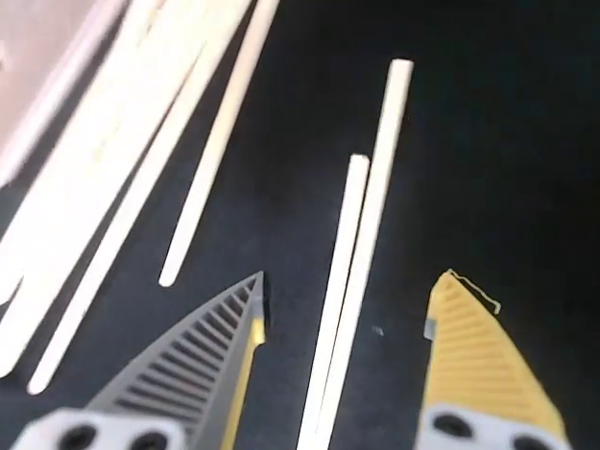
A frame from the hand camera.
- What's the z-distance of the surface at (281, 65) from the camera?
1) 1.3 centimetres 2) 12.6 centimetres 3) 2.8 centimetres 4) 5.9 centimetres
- 2
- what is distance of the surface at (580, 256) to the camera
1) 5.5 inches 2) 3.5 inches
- 1
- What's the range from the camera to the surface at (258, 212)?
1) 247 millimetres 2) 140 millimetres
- 2
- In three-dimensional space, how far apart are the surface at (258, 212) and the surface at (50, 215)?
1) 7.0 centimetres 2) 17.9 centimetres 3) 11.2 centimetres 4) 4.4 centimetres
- 1
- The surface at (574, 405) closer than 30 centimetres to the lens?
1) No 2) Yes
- 2
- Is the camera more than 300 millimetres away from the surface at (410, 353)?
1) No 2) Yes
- 1
